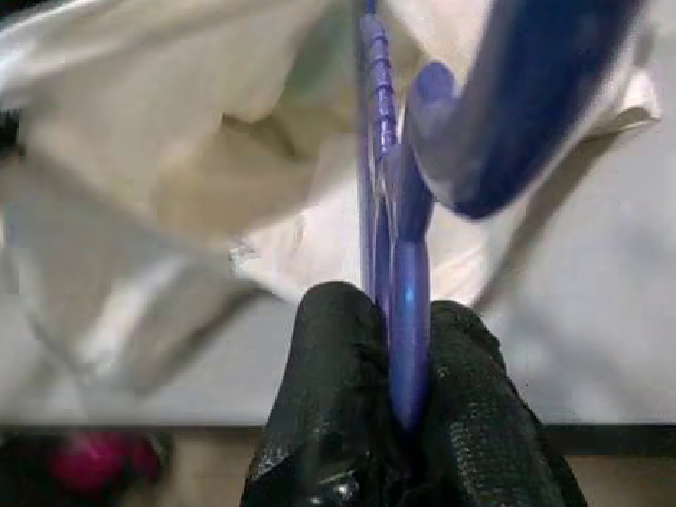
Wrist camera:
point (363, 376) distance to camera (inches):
2.6
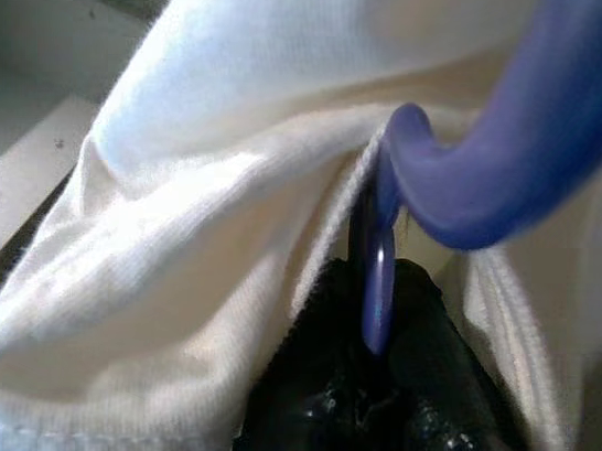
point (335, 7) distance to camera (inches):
2.5
